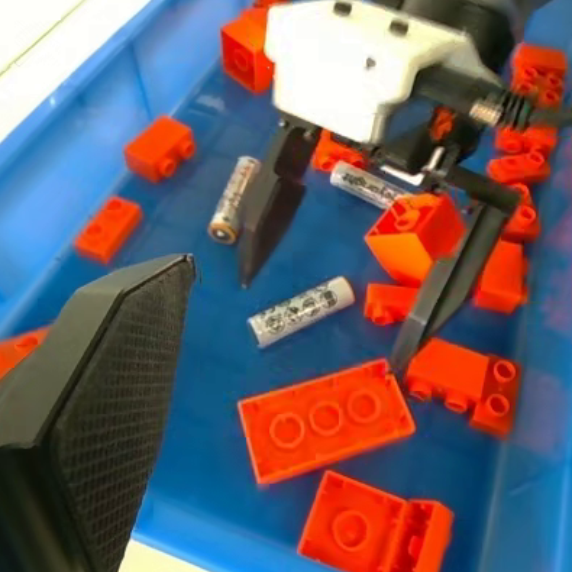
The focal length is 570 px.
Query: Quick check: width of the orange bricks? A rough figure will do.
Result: 3 cm.
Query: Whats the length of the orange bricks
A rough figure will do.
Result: 6 cm.
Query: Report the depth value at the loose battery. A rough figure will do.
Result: 24 cm.
